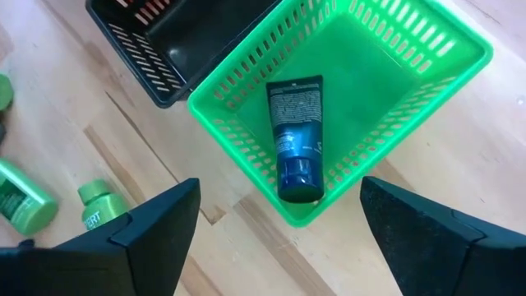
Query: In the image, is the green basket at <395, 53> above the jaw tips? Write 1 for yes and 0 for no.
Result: 1.
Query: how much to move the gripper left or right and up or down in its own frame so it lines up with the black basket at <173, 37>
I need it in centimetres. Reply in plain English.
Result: The gripper should go 9.2 cm left and 6.5 cm up.
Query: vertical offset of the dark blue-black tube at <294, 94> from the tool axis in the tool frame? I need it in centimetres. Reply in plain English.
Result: You'd move 2.3 cm up.
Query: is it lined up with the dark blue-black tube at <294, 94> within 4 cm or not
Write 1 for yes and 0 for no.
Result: 1
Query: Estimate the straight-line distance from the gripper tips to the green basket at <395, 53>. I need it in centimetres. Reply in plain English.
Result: That's about 15.7 cm.
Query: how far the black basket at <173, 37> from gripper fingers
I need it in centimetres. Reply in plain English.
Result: About 20.3 cm from the black basket at <173, 37>.
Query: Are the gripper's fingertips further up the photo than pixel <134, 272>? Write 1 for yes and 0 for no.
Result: 1.
